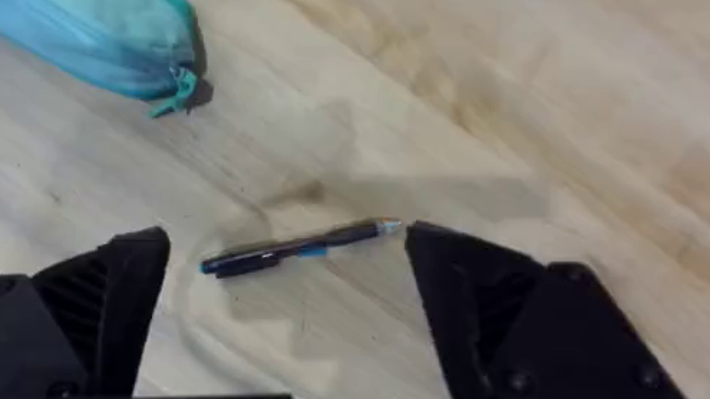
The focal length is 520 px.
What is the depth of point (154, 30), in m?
0.320
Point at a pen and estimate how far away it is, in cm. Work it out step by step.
Position in the image: (300, 247)
Edges: (199, 269), (397, 227)
Apparent span = sqrt((397 - 199)^2 + (269 - 227)^2) = 202 px
Actual span: about 14.5 cm
Depth = focal length * actual span / apparent span = 520 * 14.5 / 202 = 37.3 cm
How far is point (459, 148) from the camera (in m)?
0.372
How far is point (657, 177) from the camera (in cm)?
36.8
